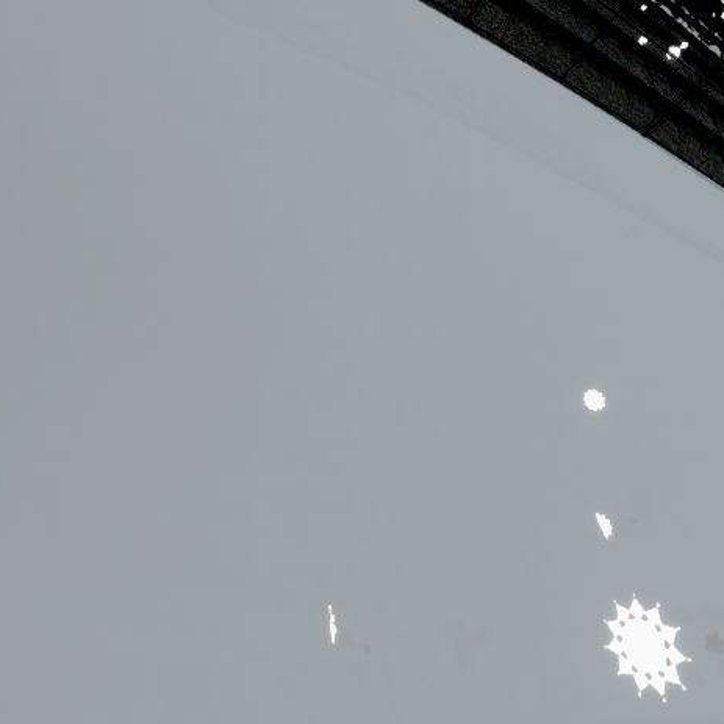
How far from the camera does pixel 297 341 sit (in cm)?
281

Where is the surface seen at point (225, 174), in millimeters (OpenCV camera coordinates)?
(-871, -1203, 3166)

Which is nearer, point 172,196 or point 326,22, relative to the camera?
point 172,196

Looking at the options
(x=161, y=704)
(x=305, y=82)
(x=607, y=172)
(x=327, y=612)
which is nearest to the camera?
(x=161, y=704)

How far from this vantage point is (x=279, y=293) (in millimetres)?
2917

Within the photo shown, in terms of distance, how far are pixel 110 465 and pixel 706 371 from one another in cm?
531

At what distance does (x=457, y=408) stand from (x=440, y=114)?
3301 mm

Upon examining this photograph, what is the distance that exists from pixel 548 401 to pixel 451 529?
1.40 meters

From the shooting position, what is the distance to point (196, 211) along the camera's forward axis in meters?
2.91

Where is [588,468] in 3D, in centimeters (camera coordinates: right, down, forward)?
(155, 72, 346)

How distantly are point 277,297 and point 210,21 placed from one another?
8.53ft

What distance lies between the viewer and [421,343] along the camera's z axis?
129 inches

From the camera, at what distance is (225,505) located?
7.29ft

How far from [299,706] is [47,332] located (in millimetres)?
1887

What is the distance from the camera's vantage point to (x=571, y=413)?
145 inches

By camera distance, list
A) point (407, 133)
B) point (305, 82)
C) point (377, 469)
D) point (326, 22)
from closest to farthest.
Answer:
point (377, 469) < point (305, 82) < point (407, 133) < point (326, 22)

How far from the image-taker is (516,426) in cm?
333

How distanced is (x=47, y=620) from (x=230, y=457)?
0.88 metres

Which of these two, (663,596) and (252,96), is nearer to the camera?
(663,596)

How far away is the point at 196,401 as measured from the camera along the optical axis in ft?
7.78

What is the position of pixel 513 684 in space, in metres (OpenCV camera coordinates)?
(0.73, 1.55, 2.46)

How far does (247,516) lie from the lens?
224 centimetres

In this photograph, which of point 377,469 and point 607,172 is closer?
point 377,469
